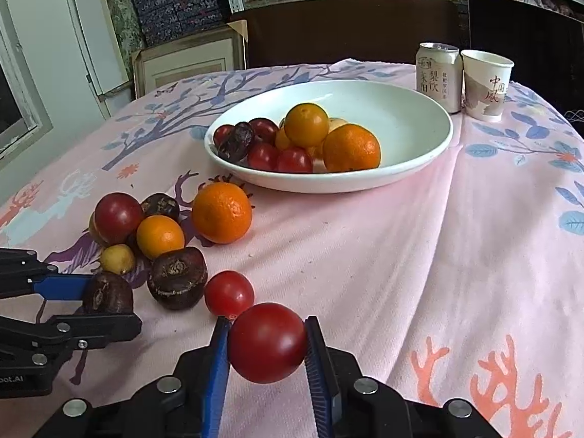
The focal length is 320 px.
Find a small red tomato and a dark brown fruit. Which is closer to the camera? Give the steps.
Small red tomato: pixel (227, 293), depth: about 17.6 cm
Dark brown fruit: pixel (179, 275), depth: about 19.8 cm
Compare the depths: 17.6 < 19.8
Closer to the camera: small red tomato
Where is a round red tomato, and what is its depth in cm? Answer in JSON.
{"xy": [267, 337], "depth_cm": 10.4}
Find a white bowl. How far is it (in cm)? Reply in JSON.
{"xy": [410, 126], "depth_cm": 30.6}
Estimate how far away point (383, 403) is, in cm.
6.7
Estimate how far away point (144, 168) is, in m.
0.366
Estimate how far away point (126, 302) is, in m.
0.169
